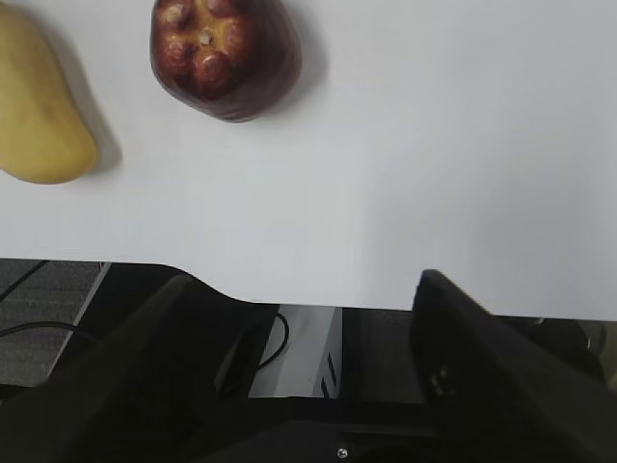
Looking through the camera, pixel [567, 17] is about 23.9 cm away.
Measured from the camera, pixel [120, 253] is 30.8 cm away.
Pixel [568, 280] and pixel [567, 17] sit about 14.2 cm from each other.
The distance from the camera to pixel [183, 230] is 29.7 cm.
